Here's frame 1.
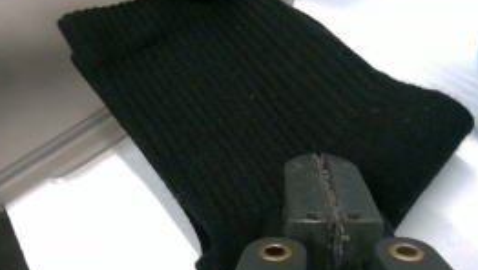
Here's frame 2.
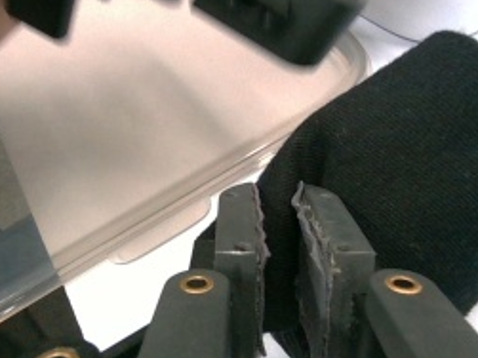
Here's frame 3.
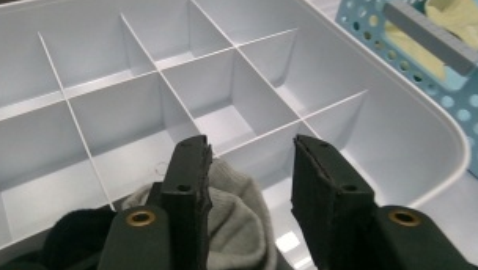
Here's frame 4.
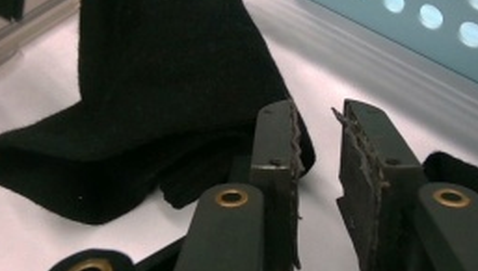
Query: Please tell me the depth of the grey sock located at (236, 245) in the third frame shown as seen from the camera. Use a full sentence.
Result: The depth of the grey sock located at (236, 245) in the third frame shown is 14.6 cm.
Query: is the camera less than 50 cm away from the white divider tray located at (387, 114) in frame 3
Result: Yes.
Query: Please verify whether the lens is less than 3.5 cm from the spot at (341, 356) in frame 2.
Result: No.
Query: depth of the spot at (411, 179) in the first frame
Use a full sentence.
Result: The distance between the lens and the spot at (411, 179) in the first frame is 8.9 cm.
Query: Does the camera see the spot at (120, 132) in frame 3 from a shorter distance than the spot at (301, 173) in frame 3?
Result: No.
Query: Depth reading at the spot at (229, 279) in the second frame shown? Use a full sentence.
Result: The camera sees the spot at (229, 279) in the second frame shown at a depth of 7.4 cm.
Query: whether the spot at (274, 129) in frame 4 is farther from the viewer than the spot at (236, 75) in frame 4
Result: No.
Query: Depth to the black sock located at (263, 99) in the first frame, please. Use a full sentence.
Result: From where the picture was taken, the black sock located at (263, 99) in the first frame is about 12.3 cm away.
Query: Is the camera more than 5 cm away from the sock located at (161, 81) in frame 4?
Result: Yes.
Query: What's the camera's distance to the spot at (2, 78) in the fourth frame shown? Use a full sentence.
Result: The estimated depth of the spot at (2, 78) in the fourth frame shown from the camera is 19.3 cm.
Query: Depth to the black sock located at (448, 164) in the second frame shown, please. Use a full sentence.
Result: The distance from the camera to the black sock located at (448, 164) in the second frame shown is 10.5 cm.
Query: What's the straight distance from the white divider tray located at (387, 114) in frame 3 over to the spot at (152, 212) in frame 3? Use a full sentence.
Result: In the real scene, the white divider tray located at (387, 114) in frame 3 and the spot at (152, 212) in frame 3 are separated by 20.3 cm, point to point.
